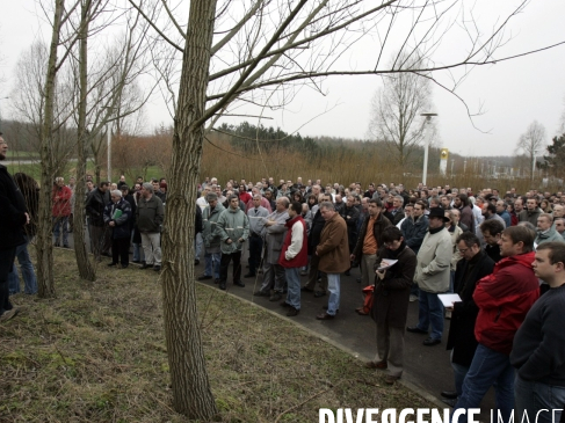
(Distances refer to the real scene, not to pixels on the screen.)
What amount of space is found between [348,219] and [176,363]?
22.7 ft

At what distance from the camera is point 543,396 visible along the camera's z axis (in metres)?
3.01

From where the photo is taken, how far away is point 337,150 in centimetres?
2626

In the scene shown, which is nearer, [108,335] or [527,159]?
[108,335]

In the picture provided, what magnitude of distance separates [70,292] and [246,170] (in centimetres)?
1733

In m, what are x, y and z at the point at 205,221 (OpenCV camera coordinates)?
(-1.60, 0.22, 8.19)

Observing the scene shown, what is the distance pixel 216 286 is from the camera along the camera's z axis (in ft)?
26.2

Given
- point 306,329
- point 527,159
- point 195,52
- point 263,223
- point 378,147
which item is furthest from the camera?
point 527,159

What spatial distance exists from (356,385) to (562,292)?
7.71 ft

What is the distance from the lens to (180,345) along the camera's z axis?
2.69 m

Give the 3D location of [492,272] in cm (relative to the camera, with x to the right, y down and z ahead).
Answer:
(197, 58, 375)

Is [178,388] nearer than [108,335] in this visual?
Yes

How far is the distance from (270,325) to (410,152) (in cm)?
2723

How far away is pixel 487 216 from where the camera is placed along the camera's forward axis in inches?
359

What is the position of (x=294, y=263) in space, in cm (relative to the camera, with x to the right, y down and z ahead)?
(19, 89, 672)

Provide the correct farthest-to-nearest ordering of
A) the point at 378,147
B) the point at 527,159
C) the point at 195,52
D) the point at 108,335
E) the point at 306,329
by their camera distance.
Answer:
the point at 527,159 > the point at 378,147 > the point at 306,329 > the point at 108,335 > the point at 195,52

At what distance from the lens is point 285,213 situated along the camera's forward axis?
25.0ft

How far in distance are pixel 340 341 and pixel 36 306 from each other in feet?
13.0

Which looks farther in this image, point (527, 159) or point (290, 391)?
point (527, 159)

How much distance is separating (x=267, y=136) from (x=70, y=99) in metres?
3.37

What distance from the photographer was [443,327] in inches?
239

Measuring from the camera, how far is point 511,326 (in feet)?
11.1

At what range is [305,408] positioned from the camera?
372 cm
